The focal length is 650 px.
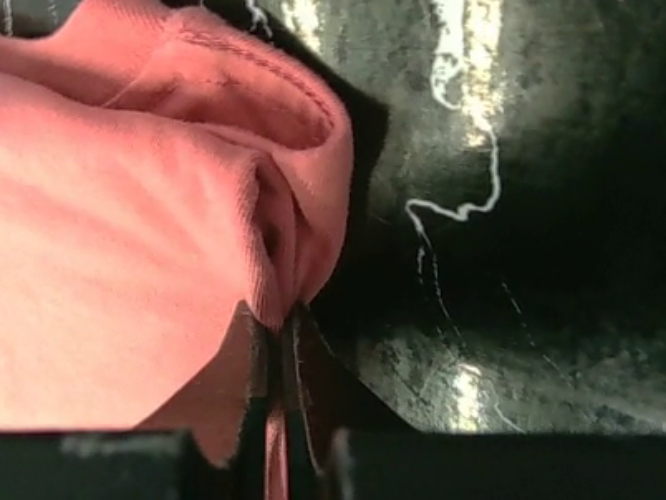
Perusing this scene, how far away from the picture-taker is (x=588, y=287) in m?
0.104

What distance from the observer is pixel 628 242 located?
0.319ft

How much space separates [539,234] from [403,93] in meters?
0.031

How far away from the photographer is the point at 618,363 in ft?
0.354

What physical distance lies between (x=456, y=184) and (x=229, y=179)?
4.1 centimetres

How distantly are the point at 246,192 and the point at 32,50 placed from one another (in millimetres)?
79

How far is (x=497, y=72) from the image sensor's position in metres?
0.096

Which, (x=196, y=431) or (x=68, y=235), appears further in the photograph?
(x=68, y=235)

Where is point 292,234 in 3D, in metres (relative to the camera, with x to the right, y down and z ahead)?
(-0.008, -0.003, 0.124)

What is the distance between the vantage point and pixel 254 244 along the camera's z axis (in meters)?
0.122

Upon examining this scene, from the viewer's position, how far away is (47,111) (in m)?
0.144

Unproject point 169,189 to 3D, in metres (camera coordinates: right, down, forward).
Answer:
(-0.034, -0.012, 0.131)

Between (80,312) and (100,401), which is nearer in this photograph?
(80,312)

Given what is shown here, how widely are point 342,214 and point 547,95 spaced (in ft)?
0.144

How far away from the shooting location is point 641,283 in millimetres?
99

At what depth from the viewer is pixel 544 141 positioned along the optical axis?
0.097 m

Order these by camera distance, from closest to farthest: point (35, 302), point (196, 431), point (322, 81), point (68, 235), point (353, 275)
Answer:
1. point (196, 431)
2. point (322, 81)
3. point (353, 275)
4. point (68, 235)
5. point (35, 302)

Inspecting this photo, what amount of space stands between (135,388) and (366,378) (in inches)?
2.94

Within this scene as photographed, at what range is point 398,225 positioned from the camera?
0.397 ft

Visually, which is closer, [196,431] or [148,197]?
[196,431]

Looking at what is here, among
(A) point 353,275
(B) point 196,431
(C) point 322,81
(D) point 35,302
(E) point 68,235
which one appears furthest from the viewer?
(D) point 35,302

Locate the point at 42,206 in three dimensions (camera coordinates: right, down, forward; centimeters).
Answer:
(-7.4, -1.1, 16.0)

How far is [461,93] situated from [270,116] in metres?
0.039
